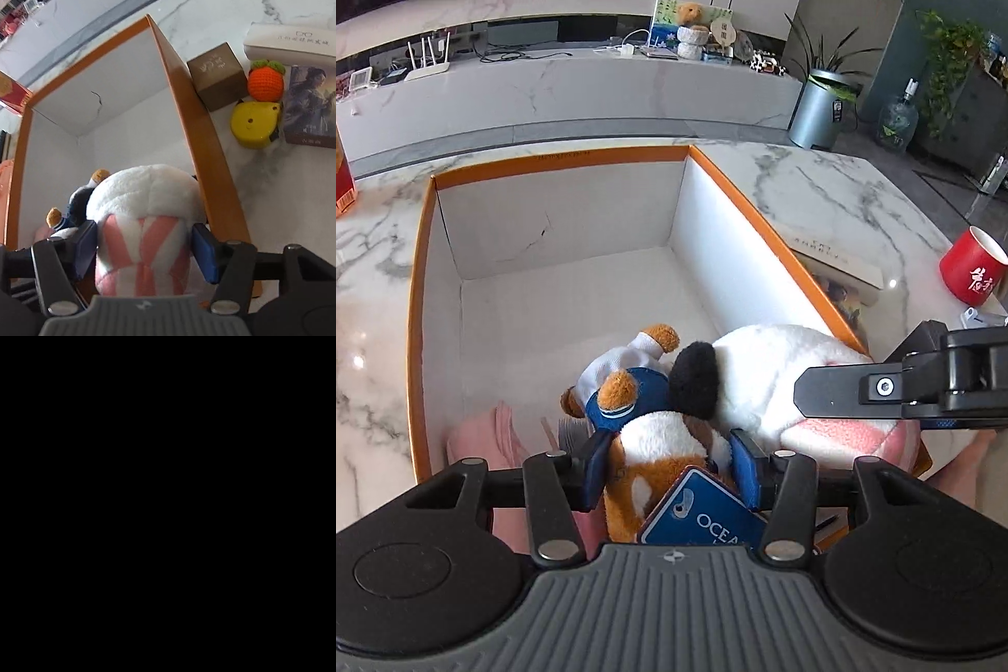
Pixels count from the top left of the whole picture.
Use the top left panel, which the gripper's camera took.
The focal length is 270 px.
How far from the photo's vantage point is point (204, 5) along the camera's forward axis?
434 millimetres

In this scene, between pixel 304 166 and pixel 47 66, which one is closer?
pixel 304 166

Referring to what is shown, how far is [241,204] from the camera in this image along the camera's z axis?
268mm

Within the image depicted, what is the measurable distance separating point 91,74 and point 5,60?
1.961 m

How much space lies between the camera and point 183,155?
323 mm

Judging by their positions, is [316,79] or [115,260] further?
[316,79]

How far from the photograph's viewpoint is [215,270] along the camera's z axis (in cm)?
9.0

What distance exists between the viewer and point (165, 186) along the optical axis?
0.442 feet

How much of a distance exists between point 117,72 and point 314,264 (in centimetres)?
32.8

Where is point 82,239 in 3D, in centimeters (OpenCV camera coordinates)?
(-3.4, 2.9, 10.4)

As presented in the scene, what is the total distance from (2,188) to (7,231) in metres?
0.269

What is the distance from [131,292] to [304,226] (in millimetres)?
184

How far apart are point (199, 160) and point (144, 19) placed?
19.8 cm

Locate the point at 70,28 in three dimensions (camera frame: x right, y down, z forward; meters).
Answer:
(-0.665, -0.973, 1.659)

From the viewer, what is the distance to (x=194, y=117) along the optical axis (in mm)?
231

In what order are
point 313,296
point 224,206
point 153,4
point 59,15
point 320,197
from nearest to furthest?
point 313,296 < point 224,206 < point 320,197 < point 153,4 < point 59,15

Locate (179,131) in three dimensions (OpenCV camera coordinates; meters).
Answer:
(0.015, -0.045, 0.340)

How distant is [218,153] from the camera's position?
0.264m

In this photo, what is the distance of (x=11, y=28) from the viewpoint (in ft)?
5.384

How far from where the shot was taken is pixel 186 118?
19.9 centimetres

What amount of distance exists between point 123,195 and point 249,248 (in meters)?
0.067

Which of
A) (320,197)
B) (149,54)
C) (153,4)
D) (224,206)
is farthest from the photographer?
(153,4)

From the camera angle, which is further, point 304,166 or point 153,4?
point 153,4
